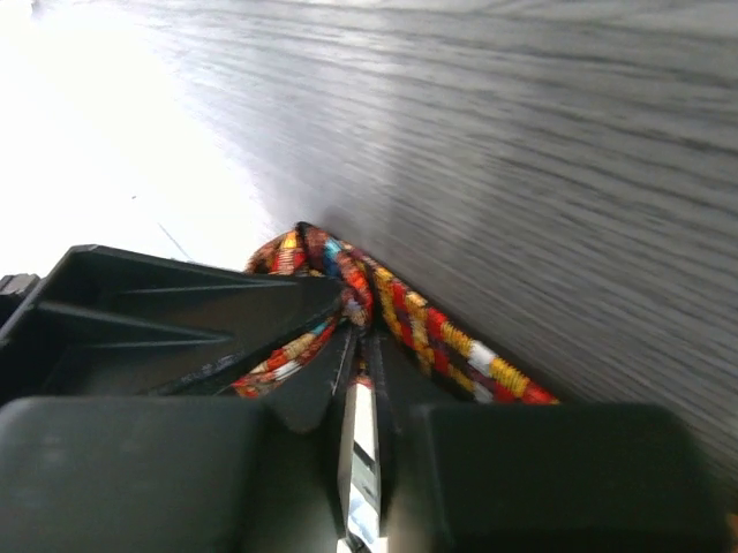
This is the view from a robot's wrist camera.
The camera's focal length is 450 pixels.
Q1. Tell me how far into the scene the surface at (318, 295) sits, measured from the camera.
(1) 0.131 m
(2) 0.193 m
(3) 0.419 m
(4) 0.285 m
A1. 1

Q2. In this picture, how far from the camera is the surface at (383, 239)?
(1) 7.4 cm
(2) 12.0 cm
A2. 2

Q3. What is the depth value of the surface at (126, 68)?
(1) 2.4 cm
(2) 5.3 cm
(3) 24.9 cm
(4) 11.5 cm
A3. 3

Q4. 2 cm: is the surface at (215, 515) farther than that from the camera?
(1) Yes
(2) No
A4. 1

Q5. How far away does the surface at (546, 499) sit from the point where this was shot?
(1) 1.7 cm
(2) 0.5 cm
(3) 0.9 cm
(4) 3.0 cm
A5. 4

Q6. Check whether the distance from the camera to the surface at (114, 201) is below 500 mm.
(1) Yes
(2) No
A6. 2

